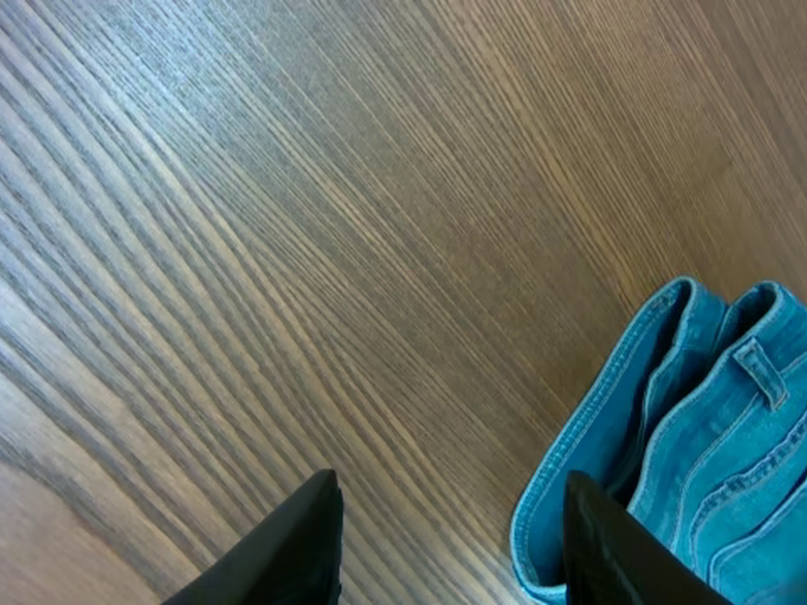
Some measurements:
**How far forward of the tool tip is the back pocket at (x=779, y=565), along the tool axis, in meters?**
0.118

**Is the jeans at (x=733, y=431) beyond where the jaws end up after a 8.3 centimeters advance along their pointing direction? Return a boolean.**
true

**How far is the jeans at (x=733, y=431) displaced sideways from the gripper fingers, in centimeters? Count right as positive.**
13.2

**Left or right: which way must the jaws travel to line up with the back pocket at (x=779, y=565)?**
right

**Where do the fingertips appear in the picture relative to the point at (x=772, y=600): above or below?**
above

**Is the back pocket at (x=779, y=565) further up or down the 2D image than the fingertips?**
down

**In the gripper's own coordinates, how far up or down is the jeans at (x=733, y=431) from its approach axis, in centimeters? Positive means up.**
-9.5

